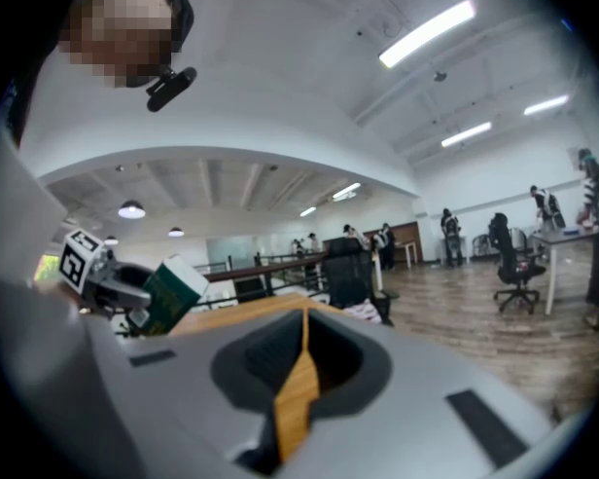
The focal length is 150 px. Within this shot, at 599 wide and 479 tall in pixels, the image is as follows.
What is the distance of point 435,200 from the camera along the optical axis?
3.425 meters

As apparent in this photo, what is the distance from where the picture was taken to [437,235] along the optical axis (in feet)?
11.505

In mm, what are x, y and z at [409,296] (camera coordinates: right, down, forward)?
(1966, 1025, 2128)

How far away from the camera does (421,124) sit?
227.8 centimetres

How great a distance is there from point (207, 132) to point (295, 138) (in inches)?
40.08

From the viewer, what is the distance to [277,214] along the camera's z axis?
6.509m

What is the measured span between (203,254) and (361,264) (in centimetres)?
625.6

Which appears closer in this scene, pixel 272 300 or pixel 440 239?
pixel 272 300

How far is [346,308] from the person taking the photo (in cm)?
127.9

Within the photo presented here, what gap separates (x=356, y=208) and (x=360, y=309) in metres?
5.626

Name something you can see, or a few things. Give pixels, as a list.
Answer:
- packet [172, 296]

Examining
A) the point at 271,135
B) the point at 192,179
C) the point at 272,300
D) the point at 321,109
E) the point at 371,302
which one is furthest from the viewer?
the point at 192,179

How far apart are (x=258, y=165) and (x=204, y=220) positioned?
11.744 ft

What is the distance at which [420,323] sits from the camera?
132.3 centimetres

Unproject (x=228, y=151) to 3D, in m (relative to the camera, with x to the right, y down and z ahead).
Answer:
(-0.729, -0.889, 1.272)

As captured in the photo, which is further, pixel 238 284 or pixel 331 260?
pixel 238 284

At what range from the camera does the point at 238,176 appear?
464.1 cm

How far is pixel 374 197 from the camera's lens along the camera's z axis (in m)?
5.371
